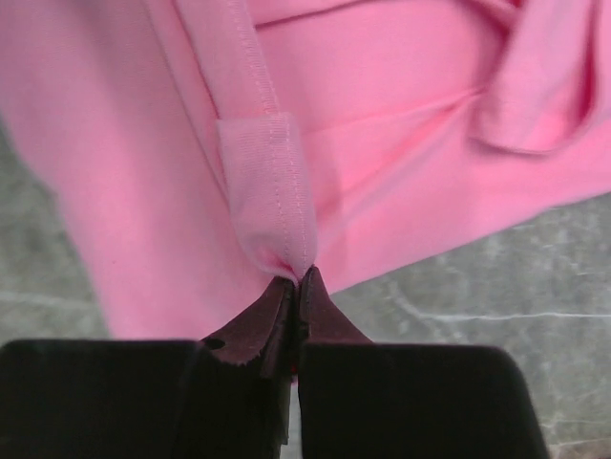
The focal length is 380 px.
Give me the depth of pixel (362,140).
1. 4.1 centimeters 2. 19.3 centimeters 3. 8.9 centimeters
2

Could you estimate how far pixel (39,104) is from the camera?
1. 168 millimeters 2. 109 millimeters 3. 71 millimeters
1

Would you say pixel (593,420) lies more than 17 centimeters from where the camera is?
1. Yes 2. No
1

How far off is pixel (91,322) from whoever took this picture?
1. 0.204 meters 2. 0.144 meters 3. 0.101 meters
1

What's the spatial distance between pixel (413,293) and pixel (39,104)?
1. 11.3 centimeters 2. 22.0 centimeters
2

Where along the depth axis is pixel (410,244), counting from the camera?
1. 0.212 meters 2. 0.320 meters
1

